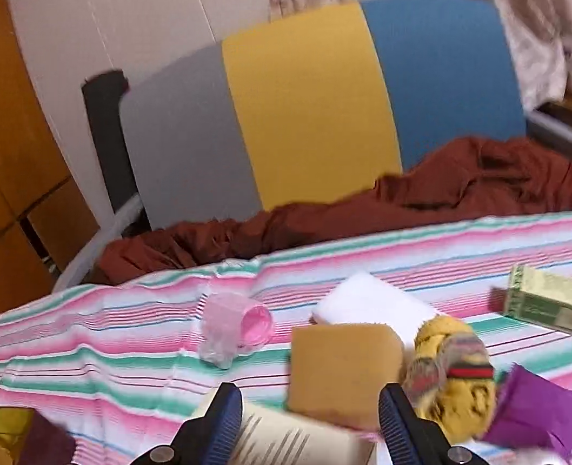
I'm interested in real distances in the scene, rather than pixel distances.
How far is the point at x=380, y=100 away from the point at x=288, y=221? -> Around 537 mm, point to point.
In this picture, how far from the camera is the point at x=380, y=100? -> The depth is 750 mm.
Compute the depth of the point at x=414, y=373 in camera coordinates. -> That's 144 mm.
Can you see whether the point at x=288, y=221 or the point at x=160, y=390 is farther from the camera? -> I'd go with the point at x=288, y=221.
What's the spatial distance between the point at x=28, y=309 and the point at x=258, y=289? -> It's about 564 mm.
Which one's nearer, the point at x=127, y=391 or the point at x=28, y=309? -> I'd say the point at x=127, y=391.
